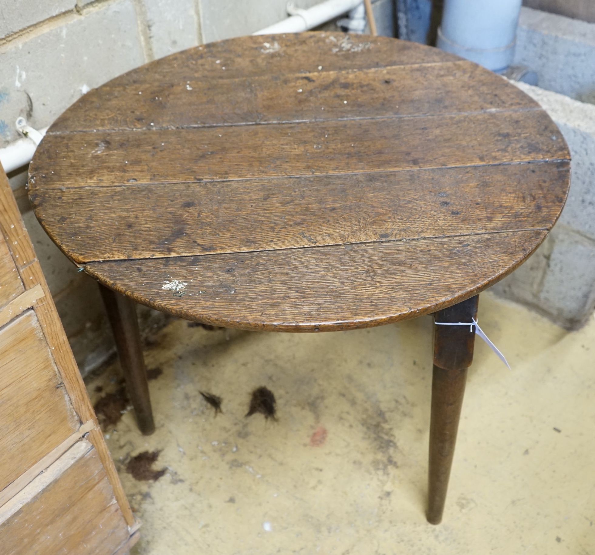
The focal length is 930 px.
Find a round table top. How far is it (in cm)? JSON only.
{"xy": [300, 182], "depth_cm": 152.4}
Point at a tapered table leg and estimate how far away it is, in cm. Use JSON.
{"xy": [448, 397], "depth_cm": 157.3}
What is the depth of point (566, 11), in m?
2.326
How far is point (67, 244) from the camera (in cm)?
140.9
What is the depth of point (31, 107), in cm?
174.8
